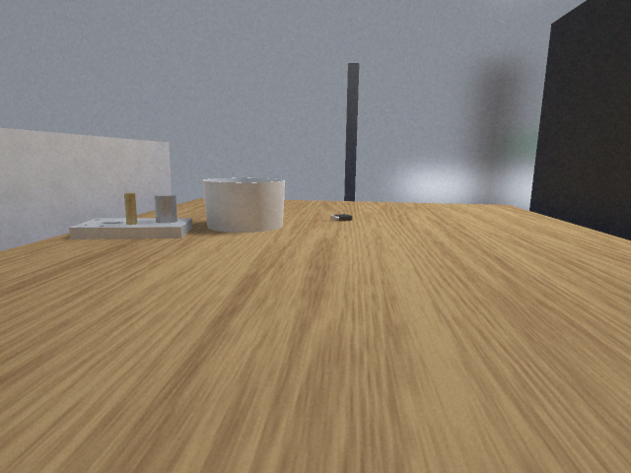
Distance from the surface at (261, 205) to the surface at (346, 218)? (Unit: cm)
approx. 20 centimetres
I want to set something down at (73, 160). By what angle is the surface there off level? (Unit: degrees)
approx. 90 deg
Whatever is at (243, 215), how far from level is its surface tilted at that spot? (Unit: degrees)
approx. 86 deg
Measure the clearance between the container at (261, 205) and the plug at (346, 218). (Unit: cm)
approx. 11 centimetres
